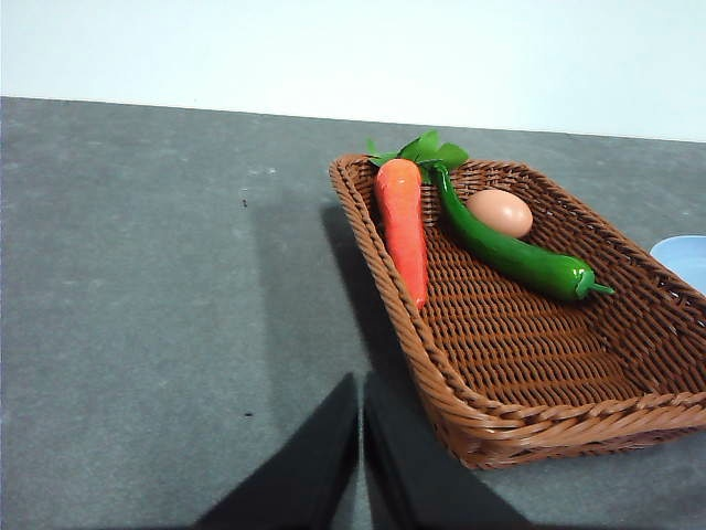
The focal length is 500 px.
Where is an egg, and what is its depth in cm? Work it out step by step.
Pixel: (499, 213)
Opposite edges: (471, 196), (530, 225)
Apparent size = sqrt((530 - 471)^2 + (225 - 196)^2) = 66 px
True size ≈ 5.6 cm
Distance from the camera = focal length * true size / apparent size = 500 * 5.6 / 66 = 42.4 cm
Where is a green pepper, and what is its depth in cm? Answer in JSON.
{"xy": [507, 247], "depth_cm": 38.3}
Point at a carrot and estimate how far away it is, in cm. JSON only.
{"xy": [403, 226], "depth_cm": 36.2}
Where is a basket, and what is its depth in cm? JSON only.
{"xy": [531, 420], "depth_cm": 19.9}
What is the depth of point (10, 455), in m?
0.225
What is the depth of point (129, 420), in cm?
25.0
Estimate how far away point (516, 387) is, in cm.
29.1
